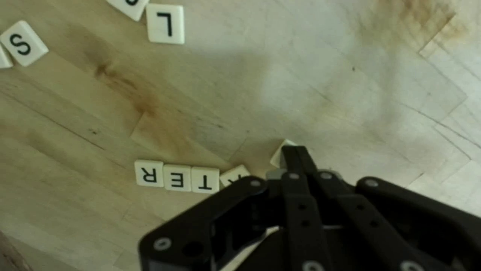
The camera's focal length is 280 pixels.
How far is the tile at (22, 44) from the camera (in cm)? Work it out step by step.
Real size: about 1.9 cm
Edges: (11, 54), (36, 33)
Size in pixels = sqrt((36 - 11)^2 + (54 - 33)^2) = 33 px
Depth = focal length * real size / size in pixels = 280 * 1.9 / 33 = 16.1 cm
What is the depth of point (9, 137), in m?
0.184
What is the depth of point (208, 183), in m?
0.185
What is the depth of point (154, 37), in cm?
14.7
